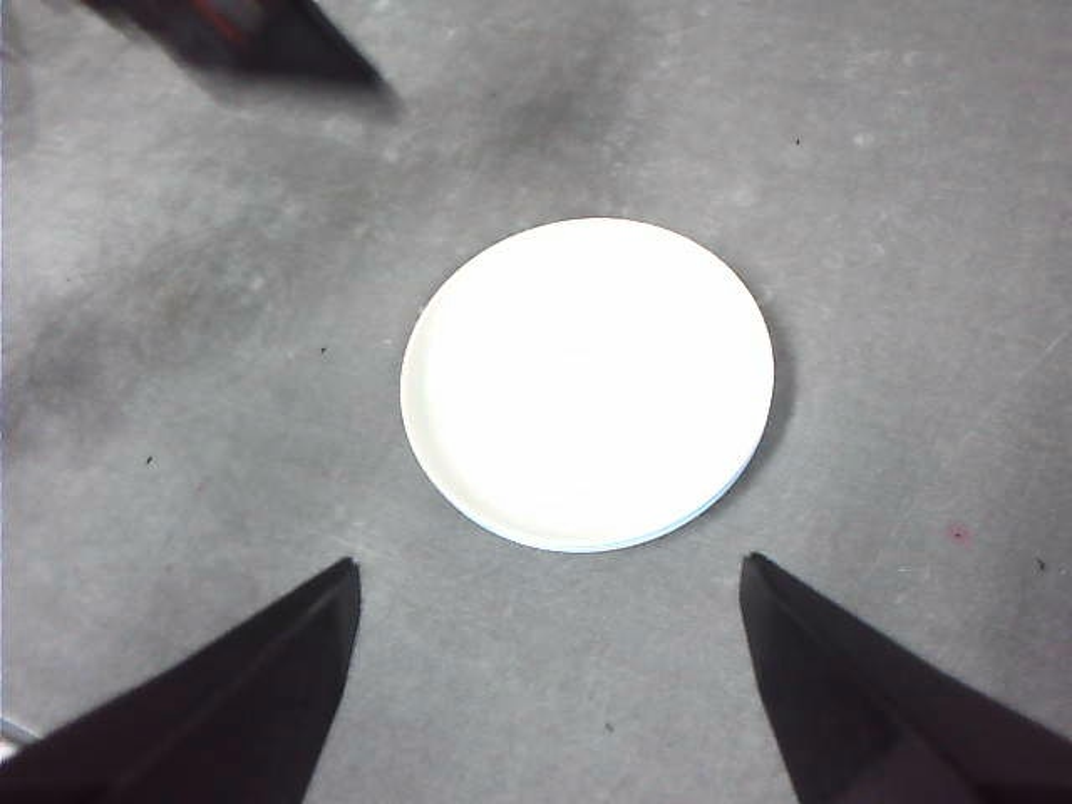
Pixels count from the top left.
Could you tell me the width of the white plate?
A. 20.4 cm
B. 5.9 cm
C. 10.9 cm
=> A.
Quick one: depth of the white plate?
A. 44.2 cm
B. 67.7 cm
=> A.
